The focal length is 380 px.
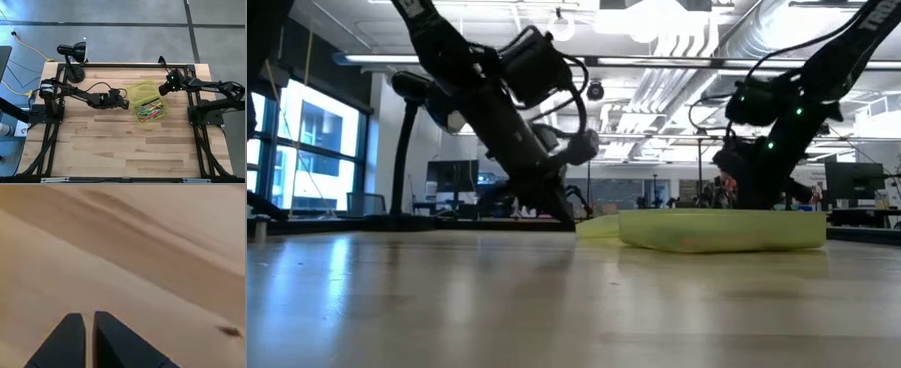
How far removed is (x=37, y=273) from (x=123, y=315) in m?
0.035

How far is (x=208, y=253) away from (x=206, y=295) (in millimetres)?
15

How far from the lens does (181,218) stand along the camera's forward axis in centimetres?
14.7

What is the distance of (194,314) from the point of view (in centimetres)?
14.1

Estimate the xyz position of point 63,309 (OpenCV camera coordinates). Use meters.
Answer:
(-0.022, 0.012, 0.140)

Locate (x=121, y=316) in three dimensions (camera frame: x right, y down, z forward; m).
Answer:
(-0.001, 0.014, 0.140)

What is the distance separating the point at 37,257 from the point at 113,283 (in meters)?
0.030

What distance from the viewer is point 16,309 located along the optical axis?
0.139 meters

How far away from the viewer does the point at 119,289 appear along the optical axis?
0.141m

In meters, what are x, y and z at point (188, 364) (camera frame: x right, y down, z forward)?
(0.022, 0.030, 0.138)

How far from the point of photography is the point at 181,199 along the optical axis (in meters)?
0.148

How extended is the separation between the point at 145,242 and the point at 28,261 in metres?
0.044

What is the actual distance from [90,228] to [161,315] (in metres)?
0.041

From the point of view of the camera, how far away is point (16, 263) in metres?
0.142

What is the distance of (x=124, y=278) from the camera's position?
0.142 m

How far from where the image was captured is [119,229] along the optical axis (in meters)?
0.145

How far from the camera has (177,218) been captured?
0.481ft
